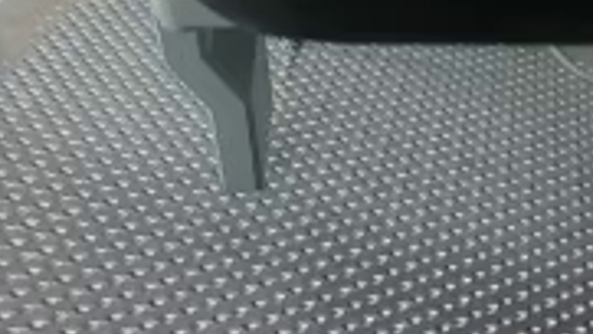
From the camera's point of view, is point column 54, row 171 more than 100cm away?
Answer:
no
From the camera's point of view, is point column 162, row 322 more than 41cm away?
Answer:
yes
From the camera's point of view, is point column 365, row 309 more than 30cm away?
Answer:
yes
